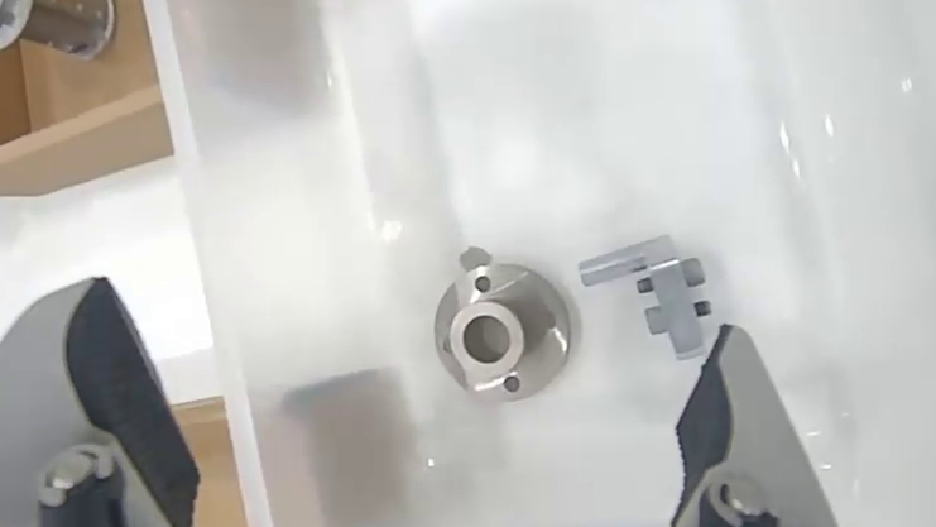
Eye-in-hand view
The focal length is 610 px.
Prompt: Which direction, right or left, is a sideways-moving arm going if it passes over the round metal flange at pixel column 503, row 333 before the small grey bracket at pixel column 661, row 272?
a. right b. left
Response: a.

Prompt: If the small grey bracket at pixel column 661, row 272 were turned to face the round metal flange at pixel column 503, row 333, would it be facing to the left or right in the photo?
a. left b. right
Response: a.

